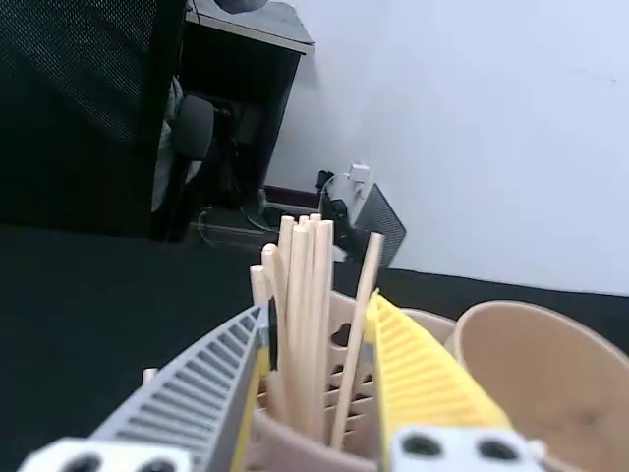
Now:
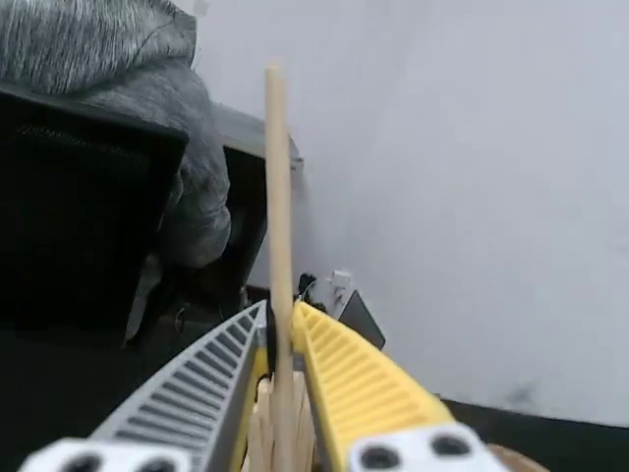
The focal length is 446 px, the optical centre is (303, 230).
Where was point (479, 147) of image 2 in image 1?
[507, 12]
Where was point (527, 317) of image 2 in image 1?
[550, 195]
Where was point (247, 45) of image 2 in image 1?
out of view
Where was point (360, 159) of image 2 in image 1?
[375, 40]
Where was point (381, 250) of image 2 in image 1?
[400, 138]
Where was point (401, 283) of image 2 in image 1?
[420, 171]
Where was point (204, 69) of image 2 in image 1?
out of view
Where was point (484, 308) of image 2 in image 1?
[505, 190]
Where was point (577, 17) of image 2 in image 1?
out of view
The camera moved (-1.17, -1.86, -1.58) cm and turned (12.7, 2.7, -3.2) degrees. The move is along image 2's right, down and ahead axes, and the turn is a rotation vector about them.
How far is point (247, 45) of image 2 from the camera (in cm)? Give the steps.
Same point in image 1: out of view, so can't triangulate
Depth by eye ≈ 140.9 cm
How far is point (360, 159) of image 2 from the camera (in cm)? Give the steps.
Same point in image 1: (375, 40)
Lens distortion: small
With the camera's turn undone = (375, 40) rotated by (-12.7, -2.7, 3.2) degrees = (357, 153)
Parallax in y = 153 - 159 = -6 px, too small to triangulate
Depth by eye ≈ 151.8 cm
